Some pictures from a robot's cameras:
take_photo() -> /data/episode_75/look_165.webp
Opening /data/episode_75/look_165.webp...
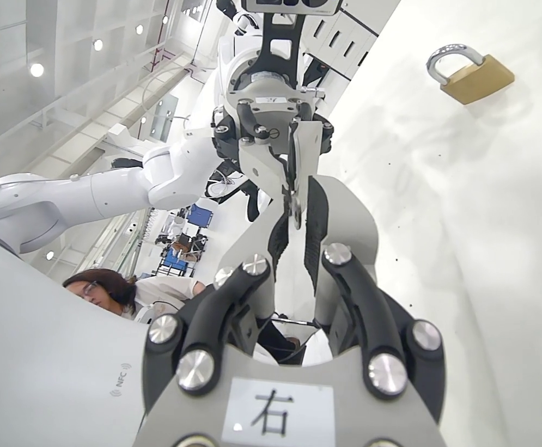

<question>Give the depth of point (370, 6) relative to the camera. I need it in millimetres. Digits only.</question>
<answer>1202</answer>
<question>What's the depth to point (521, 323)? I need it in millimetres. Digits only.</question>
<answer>134</answer>
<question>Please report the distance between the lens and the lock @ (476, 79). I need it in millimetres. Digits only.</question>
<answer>184</answer>
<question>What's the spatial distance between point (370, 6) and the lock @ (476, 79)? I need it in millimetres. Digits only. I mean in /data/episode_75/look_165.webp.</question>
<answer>1484</answer>
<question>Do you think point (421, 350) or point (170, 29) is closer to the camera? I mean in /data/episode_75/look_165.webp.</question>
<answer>point (421, 350)</answer>
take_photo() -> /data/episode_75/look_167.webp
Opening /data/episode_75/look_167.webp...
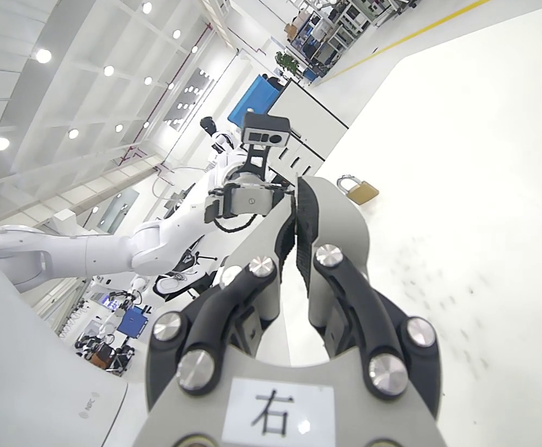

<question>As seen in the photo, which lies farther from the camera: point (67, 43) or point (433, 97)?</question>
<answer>point (67, 43)</answer>
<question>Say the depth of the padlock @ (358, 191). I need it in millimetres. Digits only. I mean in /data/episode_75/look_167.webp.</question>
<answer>406</answer>
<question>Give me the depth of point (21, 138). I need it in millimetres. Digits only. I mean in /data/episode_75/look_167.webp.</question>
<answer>3598</answer>
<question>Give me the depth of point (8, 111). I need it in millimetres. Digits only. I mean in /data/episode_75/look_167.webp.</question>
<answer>3186</answer>
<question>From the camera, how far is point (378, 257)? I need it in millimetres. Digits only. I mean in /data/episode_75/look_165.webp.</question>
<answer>263</answer>
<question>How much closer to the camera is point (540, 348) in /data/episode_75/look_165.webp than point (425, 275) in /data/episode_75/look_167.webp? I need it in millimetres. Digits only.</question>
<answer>123</answer>
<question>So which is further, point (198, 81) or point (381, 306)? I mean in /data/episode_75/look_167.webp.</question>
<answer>point (198, 81)</answer>
